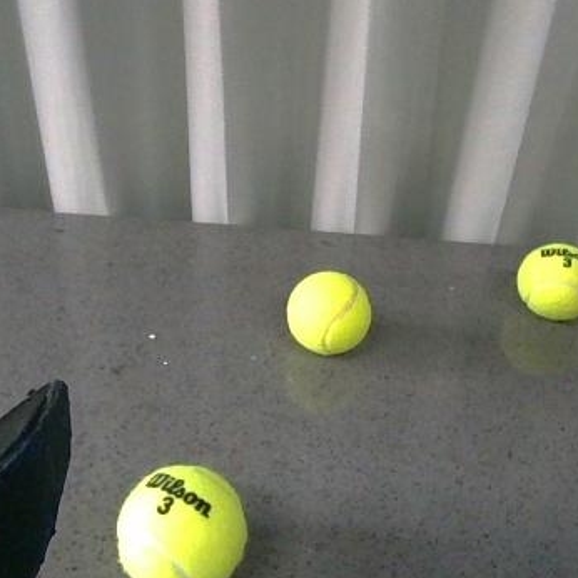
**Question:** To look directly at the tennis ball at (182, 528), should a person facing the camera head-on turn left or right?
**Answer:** Right

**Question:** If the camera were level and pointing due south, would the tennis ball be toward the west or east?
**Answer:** East

